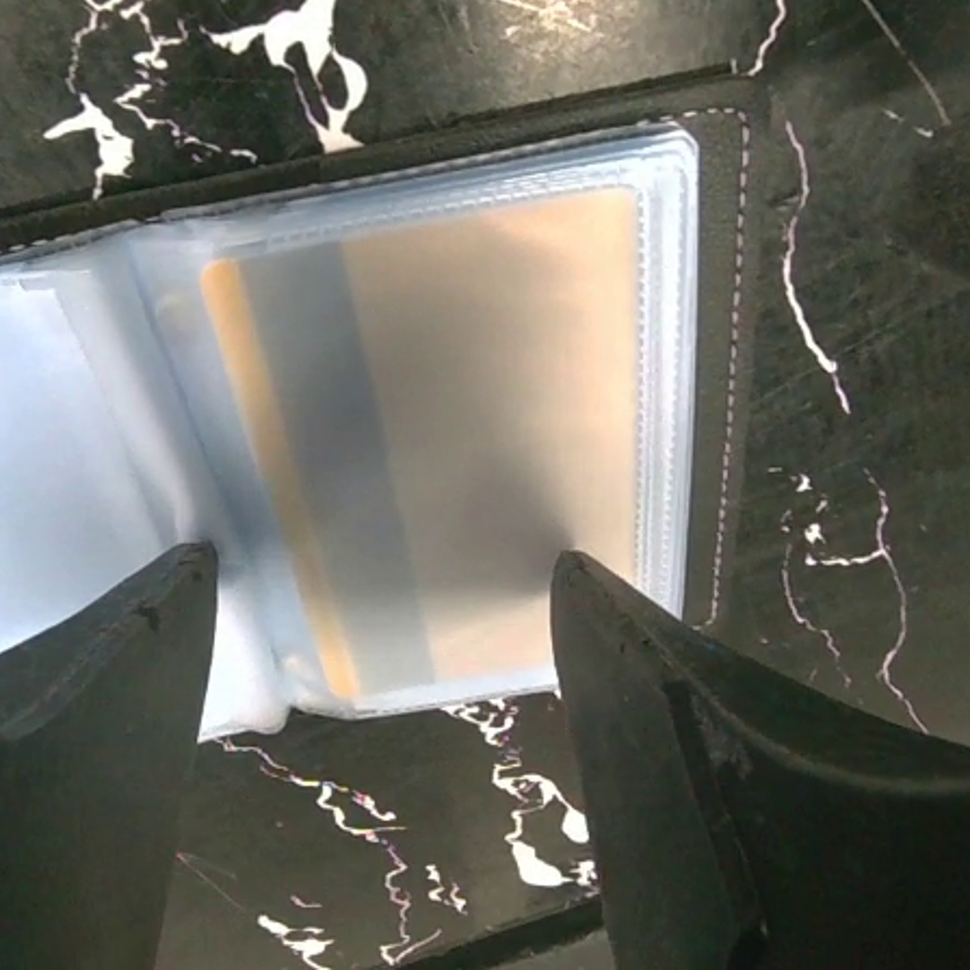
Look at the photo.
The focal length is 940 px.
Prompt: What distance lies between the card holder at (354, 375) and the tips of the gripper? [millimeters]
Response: 33 mm.

